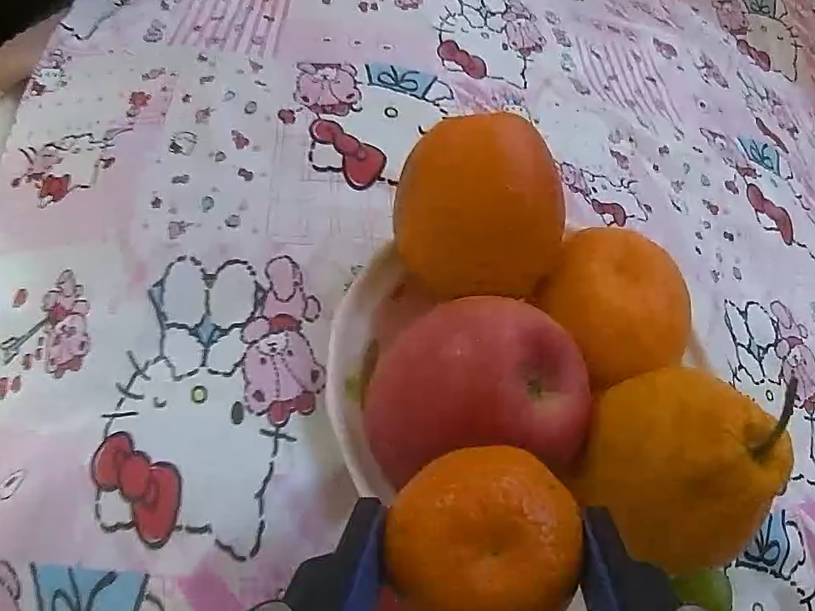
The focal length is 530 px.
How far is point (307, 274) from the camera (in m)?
0.235
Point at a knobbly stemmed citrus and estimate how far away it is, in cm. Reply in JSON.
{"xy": [682, 468], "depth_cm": 15.9}
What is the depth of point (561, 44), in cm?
39.4
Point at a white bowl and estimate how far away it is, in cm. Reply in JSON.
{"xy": [345, 383], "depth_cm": 20.2}
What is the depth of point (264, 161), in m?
0.249
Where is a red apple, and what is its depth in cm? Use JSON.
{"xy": [477, 383], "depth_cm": 16.6}
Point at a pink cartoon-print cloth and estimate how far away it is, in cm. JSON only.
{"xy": [153, 314], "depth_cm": 20.2}
